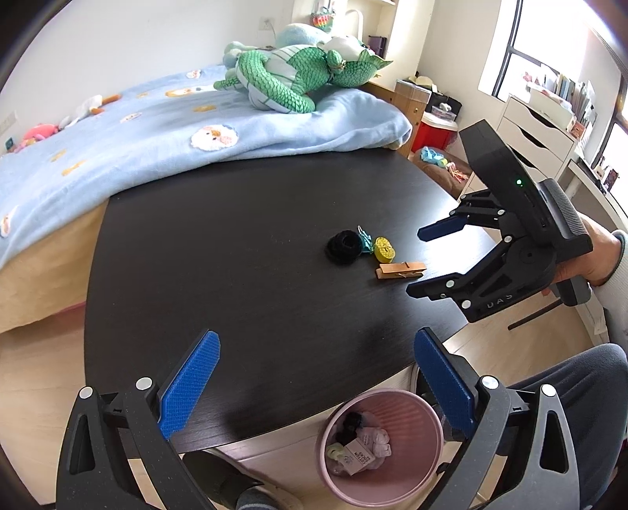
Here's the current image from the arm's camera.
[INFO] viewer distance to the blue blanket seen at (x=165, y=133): 355 mm
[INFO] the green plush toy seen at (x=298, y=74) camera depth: 398 mm
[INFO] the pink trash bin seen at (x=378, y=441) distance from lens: 403 mm
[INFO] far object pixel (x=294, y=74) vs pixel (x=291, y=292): pixel (x=294, y=74)
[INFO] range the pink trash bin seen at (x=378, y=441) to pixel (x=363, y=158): 585 mm
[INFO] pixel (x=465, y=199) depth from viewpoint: 216 mm
